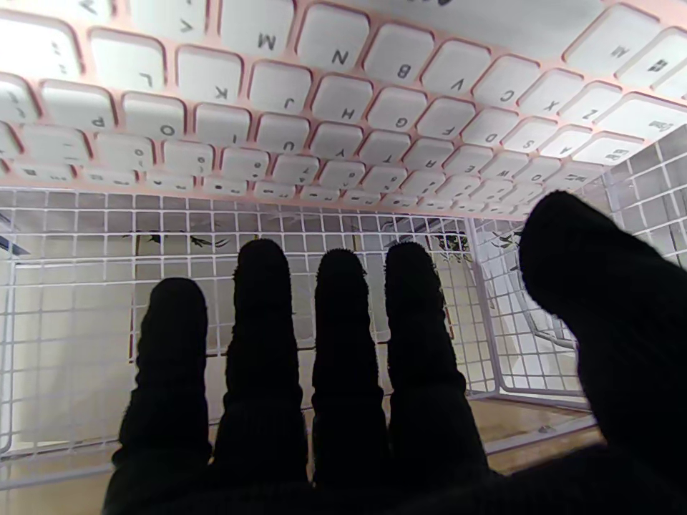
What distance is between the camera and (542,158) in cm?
15.4

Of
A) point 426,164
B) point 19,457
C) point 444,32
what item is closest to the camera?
point 444,32

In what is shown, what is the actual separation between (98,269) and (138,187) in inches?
10.46

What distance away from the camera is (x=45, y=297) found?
13.82 inches

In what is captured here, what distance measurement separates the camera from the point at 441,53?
106 millimetres

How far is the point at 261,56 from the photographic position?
104 mm

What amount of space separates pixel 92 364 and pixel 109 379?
0.063 ft

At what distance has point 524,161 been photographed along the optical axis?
0.509 ft

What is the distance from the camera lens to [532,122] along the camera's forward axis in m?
0.14

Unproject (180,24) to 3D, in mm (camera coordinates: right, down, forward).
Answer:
(-38, -55, 95)

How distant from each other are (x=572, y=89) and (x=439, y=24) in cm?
5.5

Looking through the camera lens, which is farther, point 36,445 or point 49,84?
point 36,445

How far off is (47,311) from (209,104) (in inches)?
12.93

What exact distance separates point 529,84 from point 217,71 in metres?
0.09

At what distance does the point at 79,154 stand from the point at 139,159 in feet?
0.06

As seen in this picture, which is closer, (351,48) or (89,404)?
(351,48)

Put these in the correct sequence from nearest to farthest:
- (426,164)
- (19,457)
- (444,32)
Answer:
(444,32) → (426,164) → (19,457)

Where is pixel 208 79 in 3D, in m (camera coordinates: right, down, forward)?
(-0.037, -0.049, 0.110)

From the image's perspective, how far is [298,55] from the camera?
104mm

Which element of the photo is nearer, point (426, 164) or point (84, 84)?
point (84, 84)

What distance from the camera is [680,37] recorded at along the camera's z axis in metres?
0.11

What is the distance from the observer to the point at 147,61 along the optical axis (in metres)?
0.10

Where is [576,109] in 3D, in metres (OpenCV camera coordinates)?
(0.081, -0.051, 0.131)
